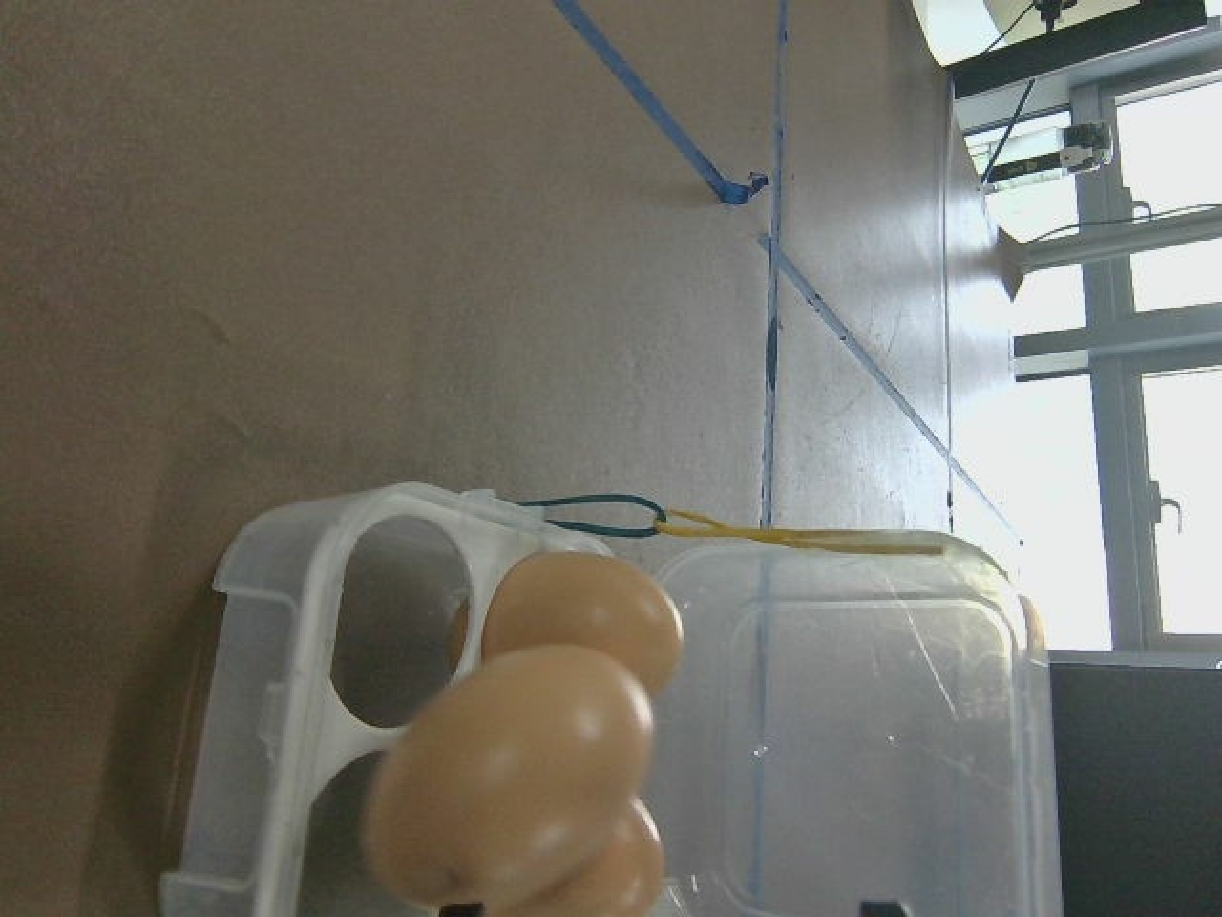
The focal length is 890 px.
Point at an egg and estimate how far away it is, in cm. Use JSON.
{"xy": [600, 602], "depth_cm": 20.3}
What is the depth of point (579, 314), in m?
0.303
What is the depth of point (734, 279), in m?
0.415
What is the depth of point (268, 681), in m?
0.161
